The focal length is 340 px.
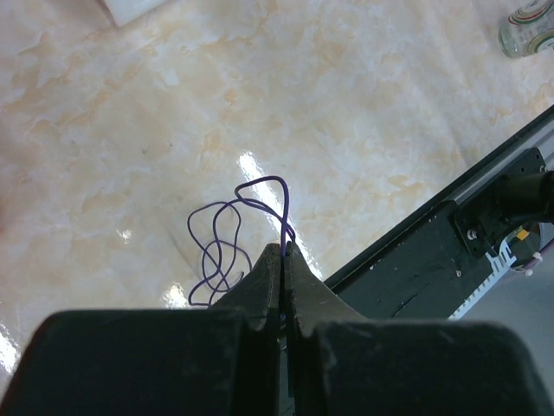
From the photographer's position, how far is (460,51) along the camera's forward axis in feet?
1.462

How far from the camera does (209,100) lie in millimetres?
316

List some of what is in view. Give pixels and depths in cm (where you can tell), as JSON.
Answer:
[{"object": "purple cable", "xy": [285, 212]}, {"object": "tabletop", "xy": [346, 104], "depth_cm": 37.3}]

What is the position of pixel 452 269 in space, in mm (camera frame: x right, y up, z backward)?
(210, -74, -413)

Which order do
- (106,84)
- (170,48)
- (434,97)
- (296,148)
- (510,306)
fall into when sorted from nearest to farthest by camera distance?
(106,84), (170,48), (296,148), (434,97), (510,306)

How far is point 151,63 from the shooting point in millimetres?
298

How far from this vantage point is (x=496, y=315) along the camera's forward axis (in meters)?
0.444

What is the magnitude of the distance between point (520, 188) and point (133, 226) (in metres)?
0.438

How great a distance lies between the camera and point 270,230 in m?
0.333

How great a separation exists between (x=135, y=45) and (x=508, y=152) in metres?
0.486

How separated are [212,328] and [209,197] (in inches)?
11.26

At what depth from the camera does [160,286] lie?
0.293 metres

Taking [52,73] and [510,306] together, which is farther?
[510,306]

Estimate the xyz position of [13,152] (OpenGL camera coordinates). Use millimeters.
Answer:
(-206, 43, -257)

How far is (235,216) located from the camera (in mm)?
321

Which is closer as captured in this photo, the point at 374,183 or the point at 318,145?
the point at 318,145

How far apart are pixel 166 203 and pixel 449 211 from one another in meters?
0.336

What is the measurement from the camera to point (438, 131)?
424mm
